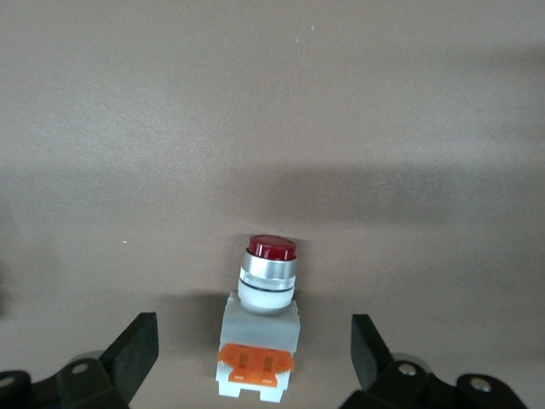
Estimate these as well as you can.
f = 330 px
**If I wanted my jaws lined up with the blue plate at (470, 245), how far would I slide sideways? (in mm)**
I'd need a view that shows the blue plate, and this one doesn't.

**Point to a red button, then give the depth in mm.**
(261, 327), 156 millimetres

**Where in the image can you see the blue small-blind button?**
I'd need a view that shows the blue small-blind button, and this one doesn't.

